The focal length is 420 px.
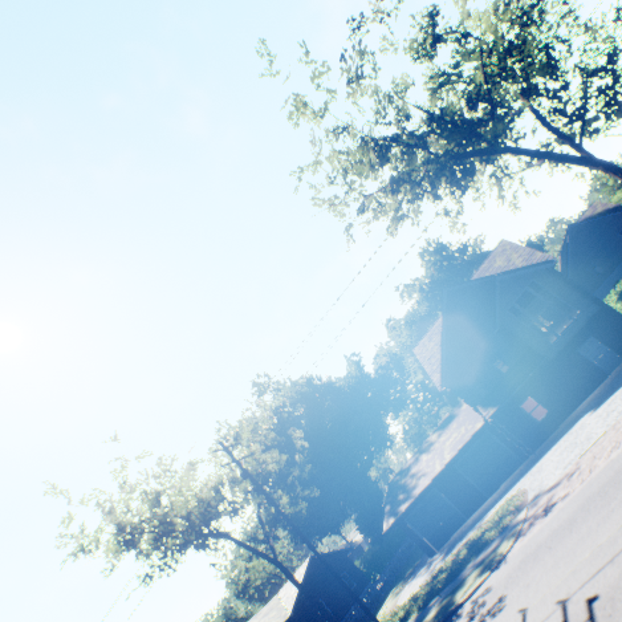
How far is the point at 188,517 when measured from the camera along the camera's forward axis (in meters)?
28.7

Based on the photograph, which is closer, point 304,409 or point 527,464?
point 527,464

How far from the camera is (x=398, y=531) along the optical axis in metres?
47.8

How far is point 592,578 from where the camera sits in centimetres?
813

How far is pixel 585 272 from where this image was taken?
1997 inches

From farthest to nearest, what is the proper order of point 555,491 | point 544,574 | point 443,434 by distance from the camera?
1. point 443,434
2. point 555,491
3. point 544,574

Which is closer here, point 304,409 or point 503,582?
point 503,582

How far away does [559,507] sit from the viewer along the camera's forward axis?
523 inches

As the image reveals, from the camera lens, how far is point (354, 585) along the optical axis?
124 ft

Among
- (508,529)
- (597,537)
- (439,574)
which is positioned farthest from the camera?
(439,574)

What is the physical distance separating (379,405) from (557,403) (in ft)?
118

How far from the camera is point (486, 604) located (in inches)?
481

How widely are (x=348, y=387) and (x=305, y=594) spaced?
3502 cm

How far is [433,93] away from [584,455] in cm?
1614

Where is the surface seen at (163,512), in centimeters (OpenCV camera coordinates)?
(-983, 1382, 2876)

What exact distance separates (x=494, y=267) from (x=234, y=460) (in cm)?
2289

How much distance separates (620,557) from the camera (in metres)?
7.85

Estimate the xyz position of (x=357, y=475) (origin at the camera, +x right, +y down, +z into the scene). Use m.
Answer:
(6.38, 22.06, 54.28)

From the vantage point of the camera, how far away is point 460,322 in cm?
2811

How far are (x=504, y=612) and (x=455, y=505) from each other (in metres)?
17.8

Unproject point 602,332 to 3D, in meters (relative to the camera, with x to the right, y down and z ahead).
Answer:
(17.67, 1.33, 23.95)

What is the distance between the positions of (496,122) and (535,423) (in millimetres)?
17997

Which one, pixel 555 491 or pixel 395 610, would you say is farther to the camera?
pixel 395 610
